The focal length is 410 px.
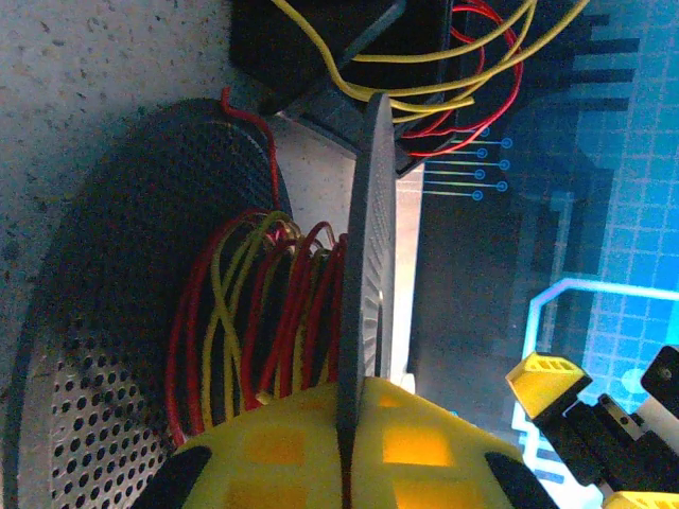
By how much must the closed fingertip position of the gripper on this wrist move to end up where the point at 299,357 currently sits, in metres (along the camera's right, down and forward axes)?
(-0.014, -0.001, 0.039)

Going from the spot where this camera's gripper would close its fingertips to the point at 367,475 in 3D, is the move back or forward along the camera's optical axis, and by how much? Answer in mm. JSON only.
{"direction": "back", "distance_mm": 35}

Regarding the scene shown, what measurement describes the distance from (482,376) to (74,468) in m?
0.765

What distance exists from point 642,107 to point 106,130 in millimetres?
763

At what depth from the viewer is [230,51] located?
7.24 inches

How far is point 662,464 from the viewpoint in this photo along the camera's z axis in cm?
28.3

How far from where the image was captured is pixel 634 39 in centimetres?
62.3

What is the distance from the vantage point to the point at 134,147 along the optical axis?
13.7 centimetres

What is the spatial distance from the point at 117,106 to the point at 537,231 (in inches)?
28.03

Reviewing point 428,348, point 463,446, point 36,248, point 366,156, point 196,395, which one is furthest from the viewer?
point 428,348

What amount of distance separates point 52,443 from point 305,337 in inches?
3.14

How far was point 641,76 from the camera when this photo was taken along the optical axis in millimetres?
627

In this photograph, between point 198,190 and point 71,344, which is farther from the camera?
point 198,190

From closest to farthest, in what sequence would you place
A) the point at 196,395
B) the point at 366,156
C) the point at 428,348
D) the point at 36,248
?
the point at 366,156 → the point at 36,248 → the point at 196,395 → the point at 428,348

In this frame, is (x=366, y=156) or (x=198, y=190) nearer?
(x=366, y=156)

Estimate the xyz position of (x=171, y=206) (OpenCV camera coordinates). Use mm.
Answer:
(-63, -18, 154)

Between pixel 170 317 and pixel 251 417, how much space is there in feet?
0.324

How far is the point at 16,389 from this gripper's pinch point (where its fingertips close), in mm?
91

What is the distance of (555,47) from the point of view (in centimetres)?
66.1

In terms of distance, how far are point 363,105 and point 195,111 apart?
0.090 m

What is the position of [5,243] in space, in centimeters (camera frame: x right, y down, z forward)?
(-8.8, -0.3, 10.8)

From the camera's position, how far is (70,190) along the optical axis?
4.83 inches

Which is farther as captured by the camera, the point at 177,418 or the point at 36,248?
the point at 177,418

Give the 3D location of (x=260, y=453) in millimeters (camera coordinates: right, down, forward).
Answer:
(-13, 32, 66)

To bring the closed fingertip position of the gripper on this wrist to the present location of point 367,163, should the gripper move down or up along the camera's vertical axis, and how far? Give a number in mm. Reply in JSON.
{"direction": "up", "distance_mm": 54}

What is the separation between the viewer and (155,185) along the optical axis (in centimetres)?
14.6

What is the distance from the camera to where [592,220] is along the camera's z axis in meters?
0.680
